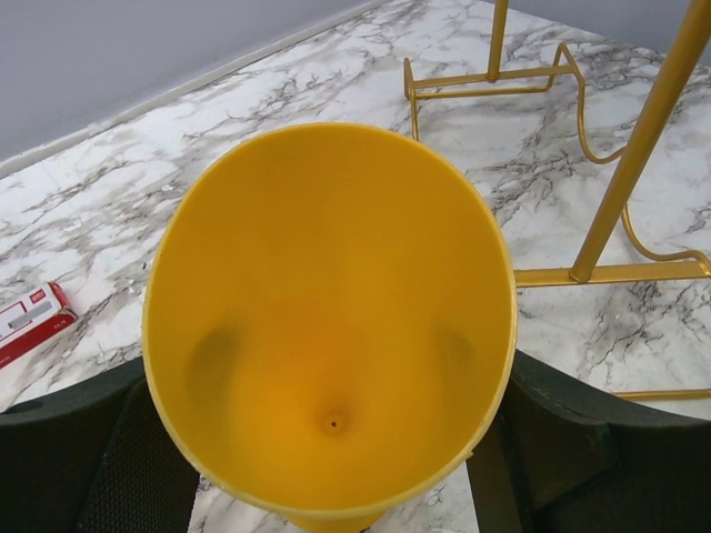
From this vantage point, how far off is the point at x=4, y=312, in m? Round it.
0.31 m
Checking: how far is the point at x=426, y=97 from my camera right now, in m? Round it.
0.46 m
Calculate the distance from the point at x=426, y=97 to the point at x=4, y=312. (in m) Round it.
0.42 m
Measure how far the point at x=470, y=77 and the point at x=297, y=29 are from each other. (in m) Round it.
0.32 m
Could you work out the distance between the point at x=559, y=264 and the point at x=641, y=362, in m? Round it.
0.08 m
